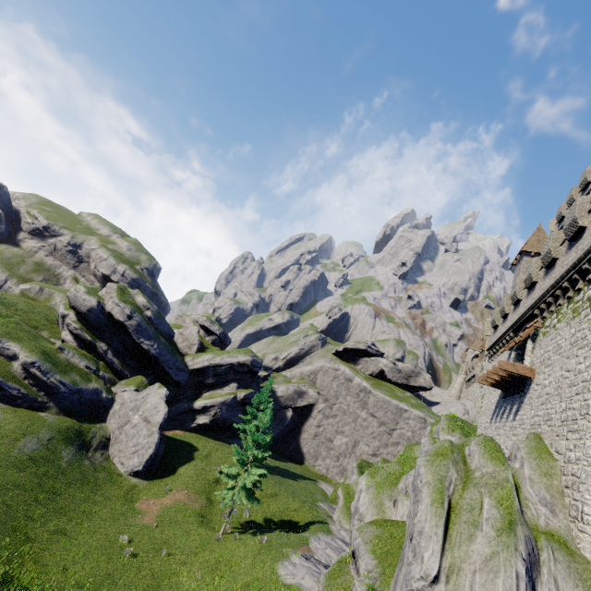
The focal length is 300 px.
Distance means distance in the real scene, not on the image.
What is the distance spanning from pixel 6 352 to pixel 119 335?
35.7 ft

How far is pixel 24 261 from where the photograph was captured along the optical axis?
53.4 metres

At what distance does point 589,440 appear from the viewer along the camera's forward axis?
35.1 feet

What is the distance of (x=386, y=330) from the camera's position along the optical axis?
7944 cm

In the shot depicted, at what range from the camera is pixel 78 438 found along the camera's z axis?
97.5 feet

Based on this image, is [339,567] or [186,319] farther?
[186,319]

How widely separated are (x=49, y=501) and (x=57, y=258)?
1977 inches

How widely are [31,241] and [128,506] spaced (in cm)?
5516

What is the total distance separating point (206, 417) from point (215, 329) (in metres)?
16.2

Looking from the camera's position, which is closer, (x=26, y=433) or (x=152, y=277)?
(x=26, y=433)

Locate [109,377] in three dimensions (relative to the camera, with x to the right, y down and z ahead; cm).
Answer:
(-2306, 1013, 3662)

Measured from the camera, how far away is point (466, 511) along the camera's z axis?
10273 millimetres

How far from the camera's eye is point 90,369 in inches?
1382

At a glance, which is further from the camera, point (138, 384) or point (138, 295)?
point (138, 295)

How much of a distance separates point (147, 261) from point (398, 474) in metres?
63.3

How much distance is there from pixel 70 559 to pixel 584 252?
3419cm

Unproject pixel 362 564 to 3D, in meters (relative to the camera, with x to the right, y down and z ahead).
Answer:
(3.71, 14.92, 16.38)

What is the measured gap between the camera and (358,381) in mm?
50312

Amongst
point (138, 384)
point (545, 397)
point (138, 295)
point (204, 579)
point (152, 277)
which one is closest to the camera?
point (545, 397)

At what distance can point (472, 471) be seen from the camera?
1208cm

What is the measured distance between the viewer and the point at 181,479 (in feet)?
104

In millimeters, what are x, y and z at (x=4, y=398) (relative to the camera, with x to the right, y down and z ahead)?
(-27606, 9756, 28000)

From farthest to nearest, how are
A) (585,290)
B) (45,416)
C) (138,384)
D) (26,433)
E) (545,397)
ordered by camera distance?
1. (138,384)
2. (45,416)
3. (26,433)
4. (545,397)
5. (585,290)
